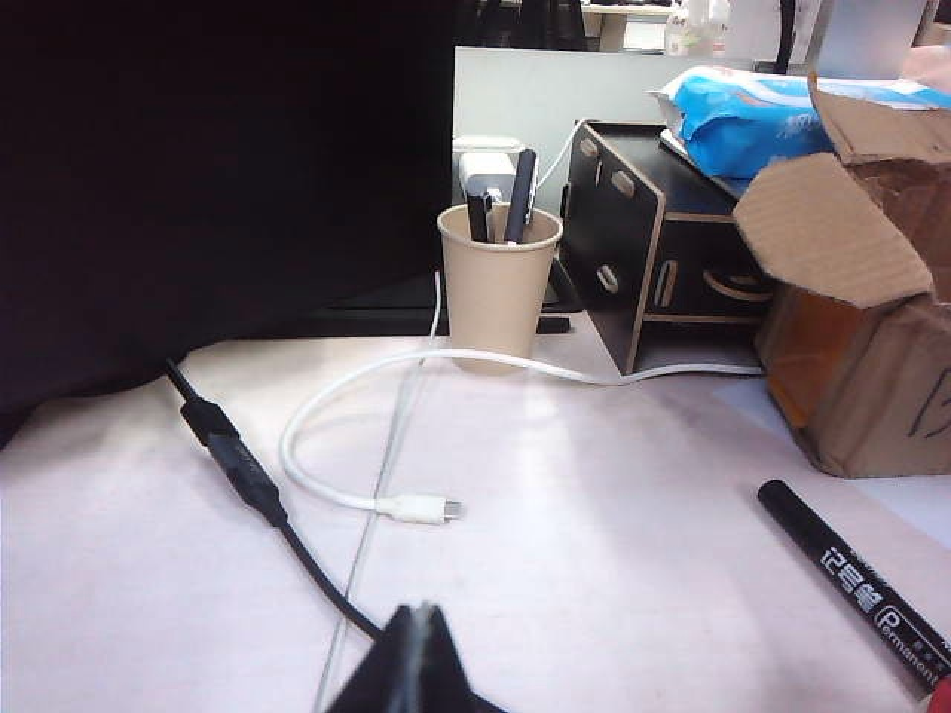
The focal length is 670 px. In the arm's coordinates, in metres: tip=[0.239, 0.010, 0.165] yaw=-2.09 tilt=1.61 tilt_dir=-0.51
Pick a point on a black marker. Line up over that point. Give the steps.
Black marker: pixel (855, 581)
Where the gripper would land: below the image
Gap right in the image ≈ 0.170 m
Gap up in the image ≈ 0.146 m
Image right, in the arm's axes = (cos(yaw), sin(yaw)) = (cos(-2.09), sin(-2.09)) = (-0.496, -0.868)
Image up, in the arm's axes = (-sin(yaw), cos(yaw)) = (0.868, -0.496)
Move = gap right · image right + gap up · image up = 0.170 · (-0.496, -0.868) + 0.146 · (0.868, -0.496) = (0.042, -0.220) m
New position = tip + move = (0.239, 0.010) + (0.042, -0.220) = (0.281, -0.210) m
Distance to move = √(0.042² + (-0.220)²) = 0.224 m
Lined up before moving (within 0.02 m)? 0.224 ≥ 0.02, so no
